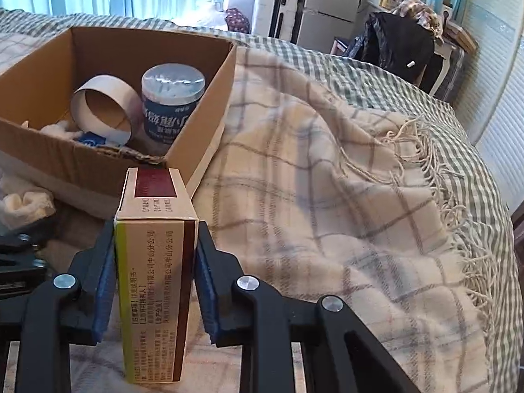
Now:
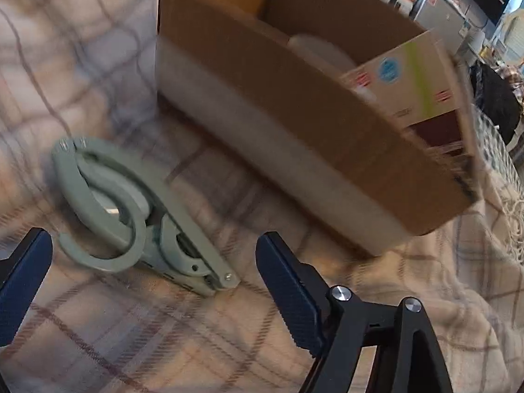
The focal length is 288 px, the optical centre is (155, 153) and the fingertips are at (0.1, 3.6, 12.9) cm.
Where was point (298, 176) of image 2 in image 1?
[69, 195]
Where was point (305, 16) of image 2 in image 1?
[105, 69]
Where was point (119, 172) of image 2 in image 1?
out of view
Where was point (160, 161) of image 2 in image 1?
[5, 212]
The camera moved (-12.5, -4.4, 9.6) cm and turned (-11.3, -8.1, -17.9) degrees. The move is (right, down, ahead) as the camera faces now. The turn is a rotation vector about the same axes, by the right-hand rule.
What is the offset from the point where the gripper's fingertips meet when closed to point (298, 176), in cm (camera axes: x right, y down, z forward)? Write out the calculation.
Match in image 1: (69, 195)
Lens distortion: too large to triangulate
Estimated depth ≈ 15.3 cm
Right of the camera ≈ 8.3 cm
Down from the camera ≈ 1.4 cm
From the fingertips = (right, down, depth) - fingertips = (8.3, 1.4, 15.3) - (0.1, 3.6, 12.9) = (8.2, -2.2, 2.4) cm
If I closed now, would that point be between the fingertips? no
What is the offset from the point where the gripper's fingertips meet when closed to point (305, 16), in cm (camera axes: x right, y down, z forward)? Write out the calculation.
Match in image 1: (105, 69)
Lens distortion: too large to triangulate
Estimated depth ≈ 24.6 cm
Right of the camera ≈ 15.6 cm
Down from the camera ≈ -14.2 cm
From the fingertips = (right, down, depth) - fingertips = (15.6, -14.2, 24.6) - (0.1, 3.6, 12.9) = (15.5, -17.8, 11.7) cm
If I closed now, would that point be between the fingertips? no
